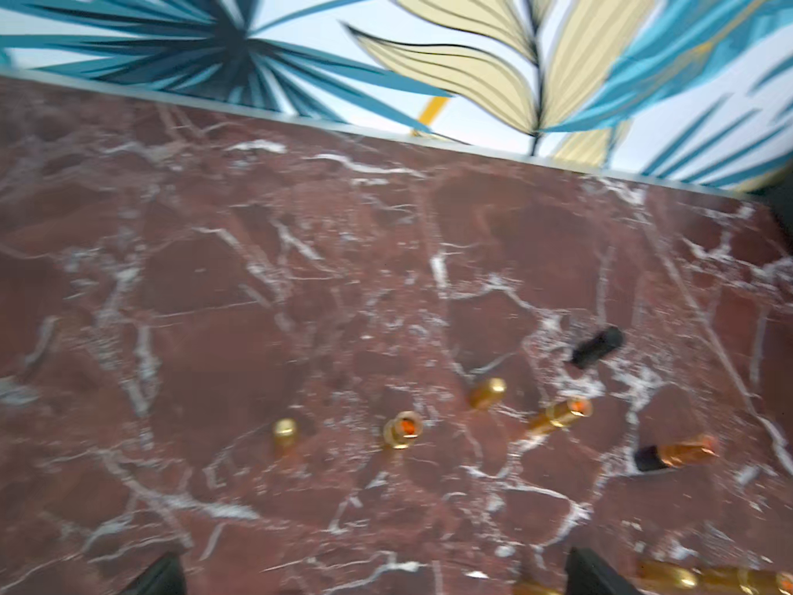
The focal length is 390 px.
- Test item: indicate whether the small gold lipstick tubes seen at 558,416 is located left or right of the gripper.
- Easy: right.
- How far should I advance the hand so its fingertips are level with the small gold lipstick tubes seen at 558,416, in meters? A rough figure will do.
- About 0.18m.
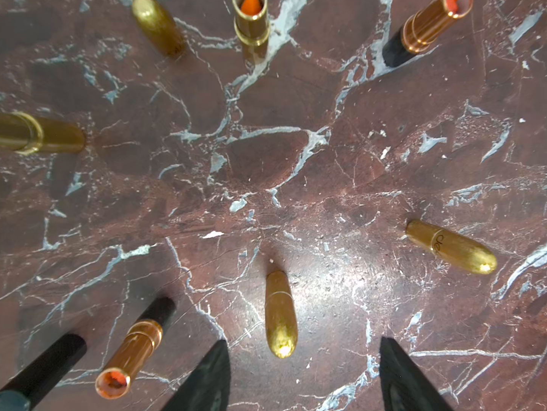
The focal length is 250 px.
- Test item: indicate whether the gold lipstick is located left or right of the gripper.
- Easy: left.
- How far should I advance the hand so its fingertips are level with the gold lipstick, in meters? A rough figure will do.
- About 0.04m.
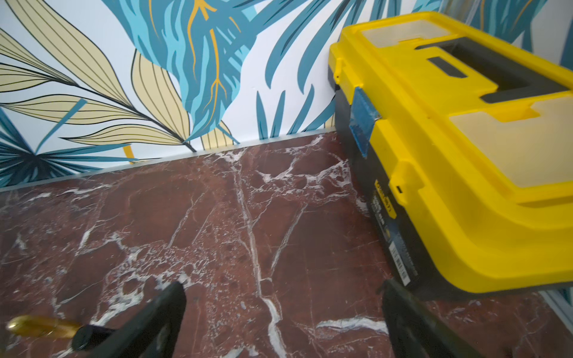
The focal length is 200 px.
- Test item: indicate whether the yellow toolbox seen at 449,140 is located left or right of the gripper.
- Easy: right.
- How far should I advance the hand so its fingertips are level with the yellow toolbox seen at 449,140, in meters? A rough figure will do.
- About 0.08m.
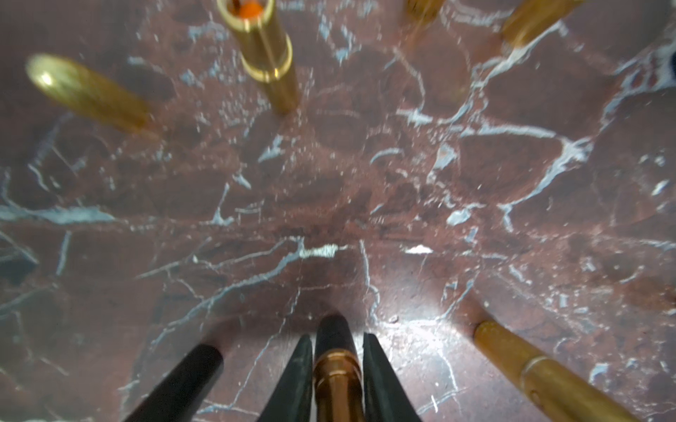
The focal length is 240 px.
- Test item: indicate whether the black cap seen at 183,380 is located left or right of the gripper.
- Easy: left.
